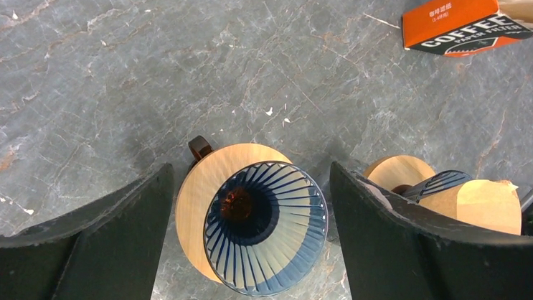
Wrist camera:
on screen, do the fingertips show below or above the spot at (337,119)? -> Below
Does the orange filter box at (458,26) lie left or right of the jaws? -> Right
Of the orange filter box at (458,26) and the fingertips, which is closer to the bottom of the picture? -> The fingertips
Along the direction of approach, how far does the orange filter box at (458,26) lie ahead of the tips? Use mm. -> Approximately 264 millimeters
